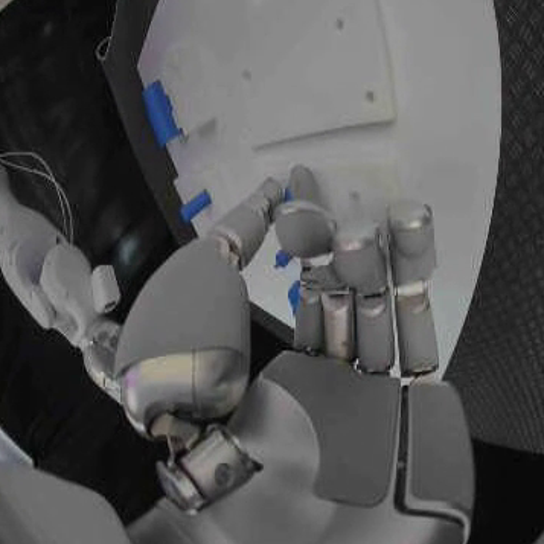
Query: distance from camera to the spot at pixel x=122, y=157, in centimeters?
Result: 50.2
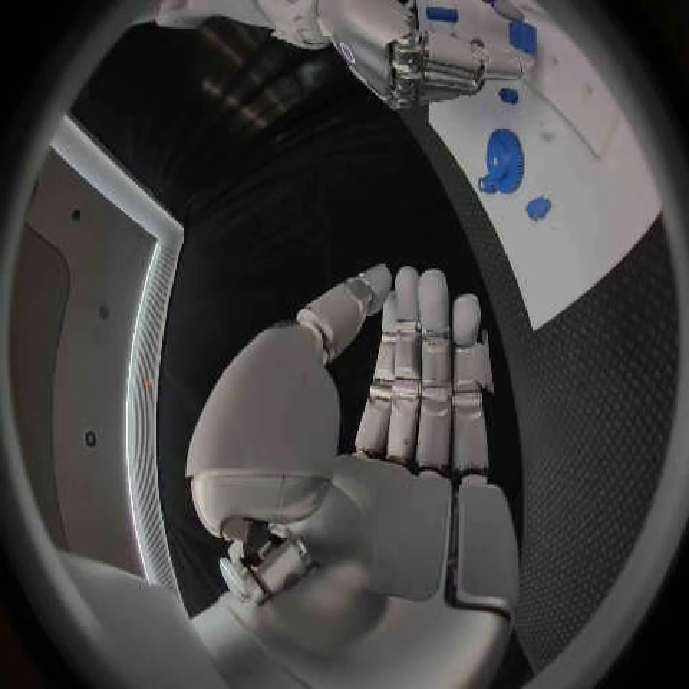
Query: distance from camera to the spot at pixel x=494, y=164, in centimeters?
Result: 14.1
